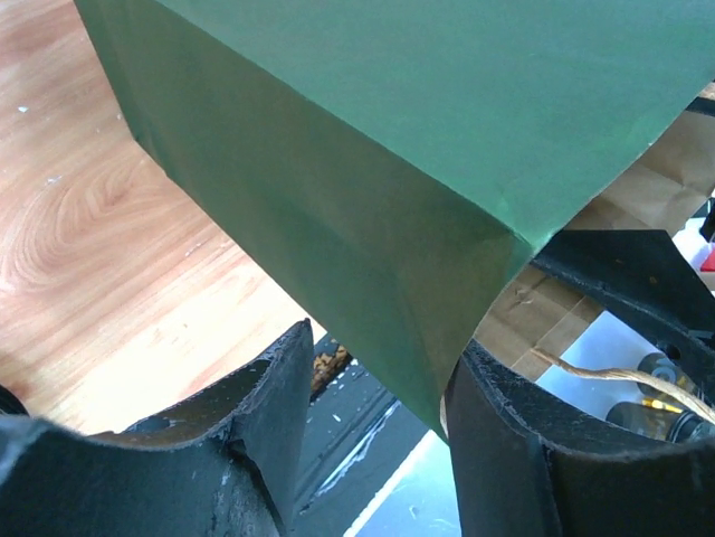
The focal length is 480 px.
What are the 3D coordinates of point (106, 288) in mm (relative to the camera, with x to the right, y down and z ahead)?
(-156, 12, 308)

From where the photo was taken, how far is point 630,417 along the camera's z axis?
630 millimetres

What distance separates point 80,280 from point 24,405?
0.079 metres

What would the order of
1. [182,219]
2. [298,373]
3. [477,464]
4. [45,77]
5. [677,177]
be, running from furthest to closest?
[182,219] > [45,77] > [677,177] > [298,373] > [477,464]

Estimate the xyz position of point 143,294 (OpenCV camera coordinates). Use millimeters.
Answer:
(-139, 17, 320)

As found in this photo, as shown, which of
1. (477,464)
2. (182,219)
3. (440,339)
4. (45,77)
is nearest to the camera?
(477,464)

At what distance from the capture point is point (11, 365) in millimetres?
286

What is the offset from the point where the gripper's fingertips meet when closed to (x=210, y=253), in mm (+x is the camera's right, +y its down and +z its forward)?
(-108, -29, 191)

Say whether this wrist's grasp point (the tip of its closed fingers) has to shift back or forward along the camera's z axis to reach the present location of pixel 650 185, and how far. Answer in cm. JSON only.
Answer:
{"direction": "forward", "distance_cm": 9.4}

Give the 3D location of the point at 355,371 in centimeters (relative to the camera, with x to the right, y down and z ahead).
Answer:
(-0.1, 8.9, 41.5)

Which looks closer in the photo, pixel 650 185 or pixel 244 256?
pixel 650 185

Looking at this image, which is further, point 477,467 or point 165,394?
point 165,394

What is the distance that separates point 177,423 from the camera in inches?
2.88

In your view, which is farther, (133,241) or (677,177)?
(133,241)

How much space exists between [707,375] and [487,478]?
15.6 cm

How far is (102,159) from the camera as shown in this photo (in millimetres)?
300

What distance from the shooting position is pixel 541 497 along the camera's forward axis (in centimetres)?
5.0

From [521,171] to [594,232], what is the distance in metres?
0.150

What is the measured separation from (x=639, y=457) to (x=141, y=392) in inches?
13.31

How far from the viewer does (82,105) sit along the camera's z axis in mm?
291

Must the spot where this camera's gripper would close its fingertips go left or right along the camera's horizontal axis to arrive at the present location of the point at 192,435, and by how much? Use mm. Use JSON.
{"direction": "left", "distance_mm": 28}

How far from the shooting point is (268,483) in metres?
0.073

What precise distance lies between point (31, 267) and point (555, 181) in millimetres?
299

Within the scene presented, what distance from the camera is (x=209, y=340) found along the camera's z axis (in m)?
0.345

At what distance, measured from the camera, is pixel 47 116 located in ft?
0.930

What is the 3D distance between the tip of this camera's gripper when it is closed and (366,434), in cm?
30.2

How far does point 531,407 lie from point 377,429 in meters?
0.365
